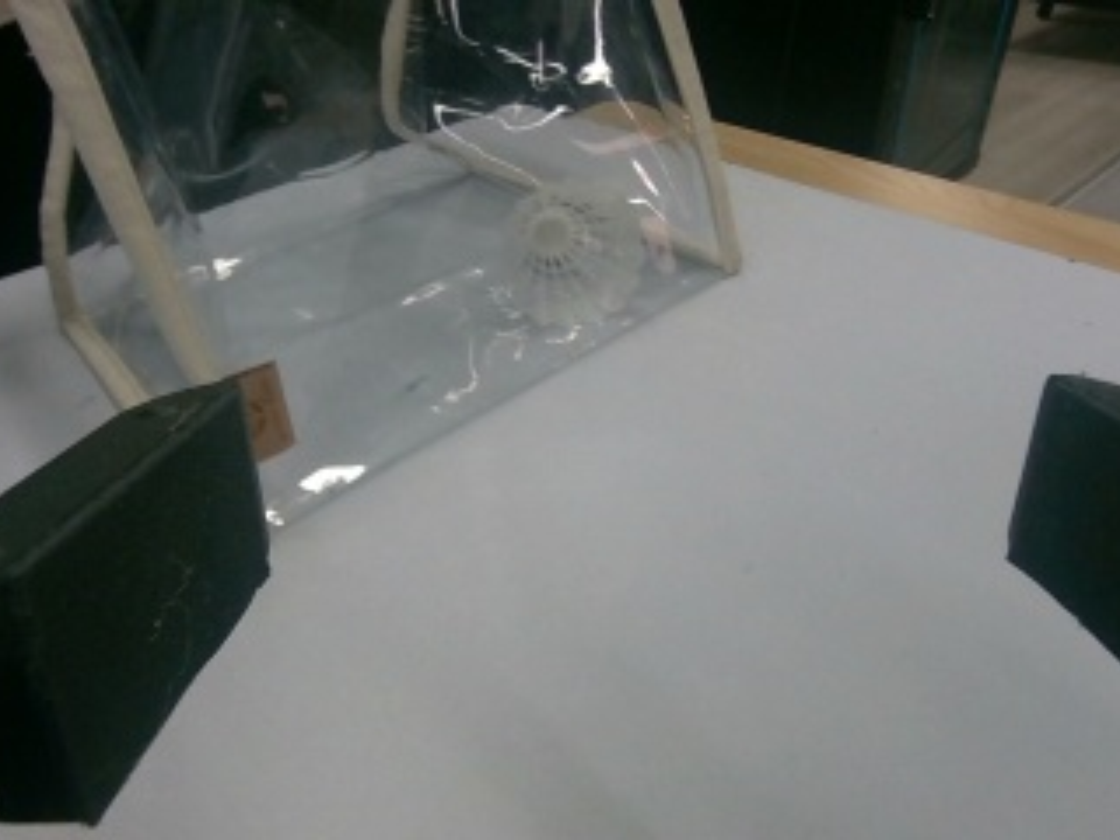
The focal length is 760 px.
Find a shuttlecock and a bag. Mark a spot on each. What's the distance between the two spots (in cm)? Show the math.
Shuttlecock: at (575, 253), depth: about 38.0 cm
Bag: at (407, 201), depth: about 44.7 cm
Gap across the image: about 11.0 cm
Depth gap = 44.7 - 38.0 = 6.7 cm
Straight-line distance = sqrt(gap across the image^2 + depth gap^2) = sqrt(11.0^2 + 6.7^2) = 12.9 cm
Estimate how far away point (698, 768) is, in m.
0.18
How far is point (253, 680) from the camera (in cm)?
21.0
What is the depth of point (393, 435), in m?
0.28
